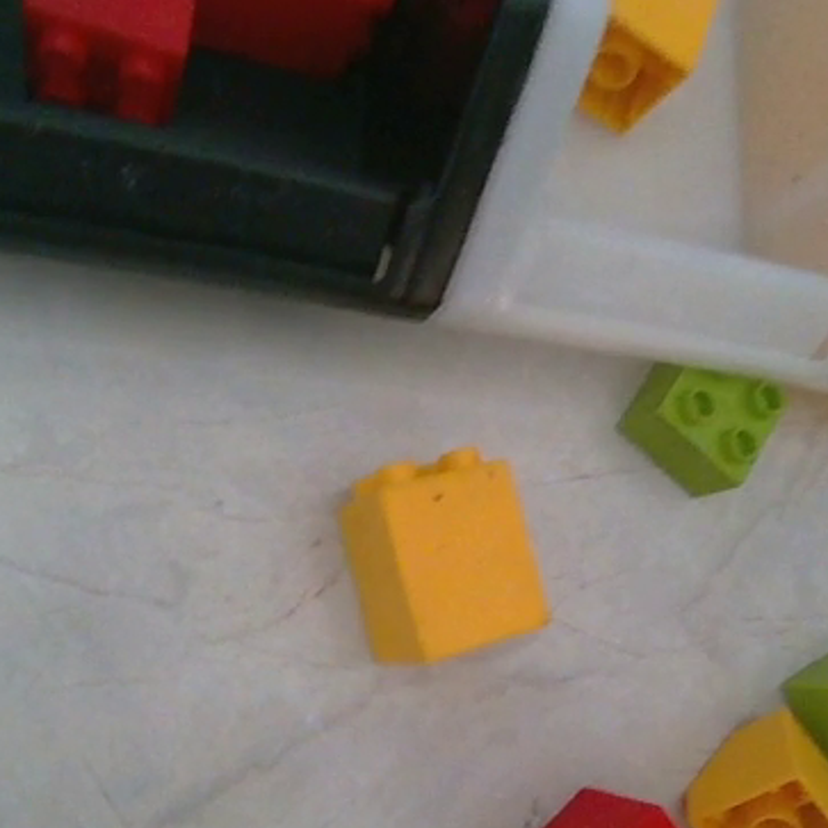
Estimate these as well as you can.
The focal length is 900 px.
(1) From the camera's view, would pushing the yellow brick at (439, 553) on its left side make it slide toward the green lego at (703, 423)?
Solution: Yes.
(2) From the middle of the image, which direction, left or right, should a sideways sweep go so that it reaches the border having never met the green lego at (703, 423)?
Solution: Left.
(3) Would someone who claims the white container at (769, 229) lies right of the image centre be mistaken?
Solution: No.
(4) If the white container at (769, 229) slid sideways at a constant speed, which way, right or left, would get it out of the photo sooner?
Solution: Right.
